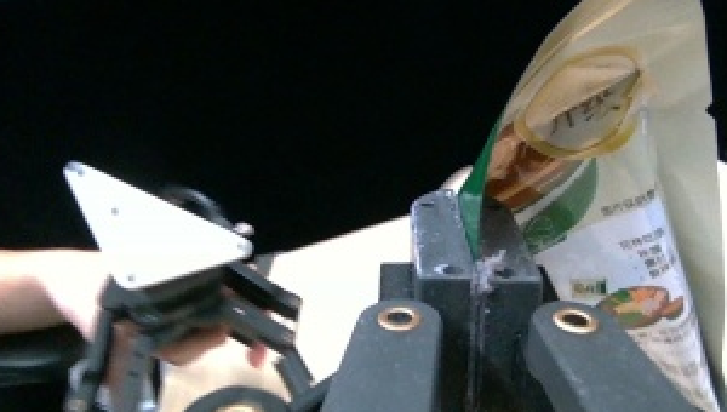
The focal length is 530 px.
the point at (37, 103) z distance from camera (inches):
41.8
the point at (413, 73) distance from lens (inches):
42.7
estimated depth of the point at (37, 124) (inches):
42.5
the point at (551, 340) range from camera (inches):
2.6
